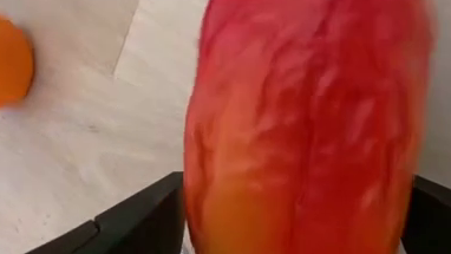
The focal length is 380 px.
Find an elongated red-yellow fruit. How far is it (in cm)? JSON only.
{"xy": [308, 103], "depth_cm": 6.6}
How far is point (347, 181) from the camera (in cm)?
6.8
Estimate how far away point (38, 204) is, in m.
0.175
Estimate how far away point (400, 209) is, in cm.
7.3
